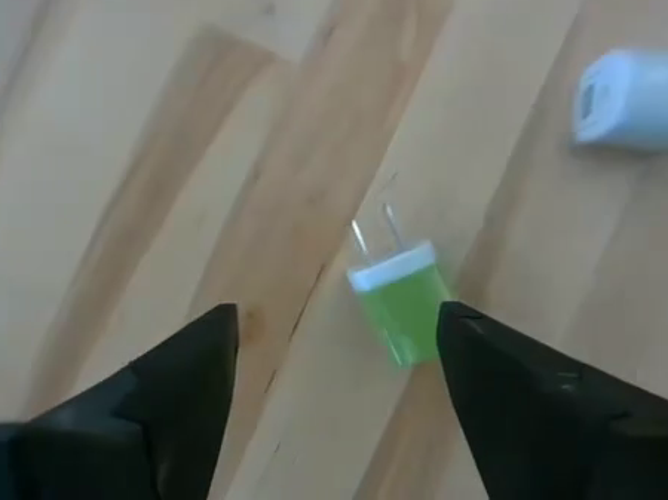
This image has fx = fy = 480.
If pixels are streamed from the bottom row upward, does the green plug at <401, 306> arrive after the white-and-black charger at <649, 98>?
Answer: no
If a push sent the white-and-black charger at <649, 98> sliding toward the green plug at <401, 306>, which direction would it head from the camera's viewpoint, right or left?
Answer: left
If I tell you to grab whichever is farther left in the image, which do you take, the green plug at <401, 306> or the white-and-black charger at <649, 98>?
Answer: the green plug
